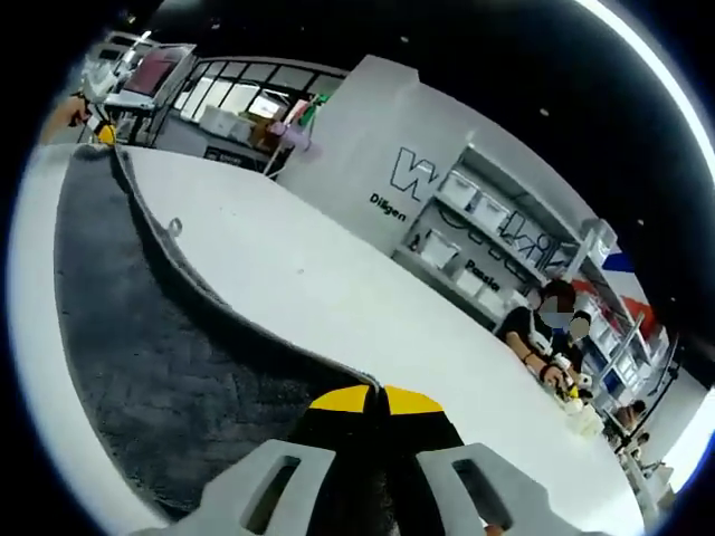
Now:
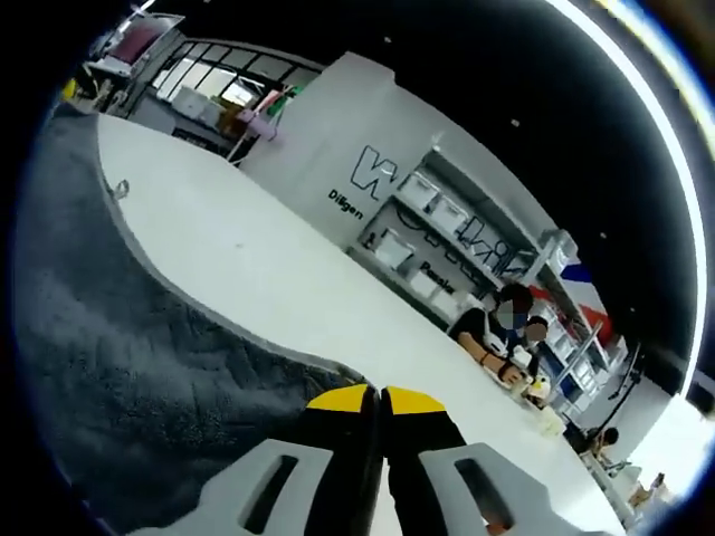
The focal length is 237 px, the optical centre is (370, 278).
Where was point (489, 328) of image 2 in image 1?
[535, 327]
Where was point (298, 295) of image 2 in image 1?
[355, 311]
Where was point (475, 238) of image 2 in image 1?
[517, 233]
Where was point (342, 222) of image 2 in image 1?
[386, 226]
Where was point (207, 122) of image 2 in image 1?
[238, 138]
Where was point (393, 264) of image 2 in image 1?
[439, 263]
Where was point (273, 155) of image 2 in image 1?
[310, 165]
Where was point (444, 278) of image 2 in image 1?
[489, 275]
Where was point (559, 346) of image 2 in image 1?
[603, 340]
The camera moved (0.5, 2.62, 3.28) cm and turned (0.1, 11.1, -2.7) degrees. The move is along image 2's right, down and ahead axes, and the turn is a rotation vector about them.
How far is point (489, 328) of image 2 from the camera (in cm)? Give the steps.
In image 1: (535, 327)
Lens distortion: too large to triangulate
Depth by eye ≈ 116.7 cm
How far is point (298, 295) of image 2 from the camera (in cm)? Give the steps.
In image 1: (355, 311)
Lens distortion: small
With the camera's turn undone = (355, 311) rotated by (-0.1, -11.1, 2.7) degrees = (306, 311)
Disparity in y = 311 − 295 = 16 px
Pixels from centre = 311 − 278 = 33 px
Depth = (focal length × move down − pixels from centre × move ahead) ÷ disparity = (237 × 2.62 − 33 × 3.28) ÷ 16 = (620.94 − 108.24) ÷ 16 = 512.7 ÷ 16 = 32.0 cm
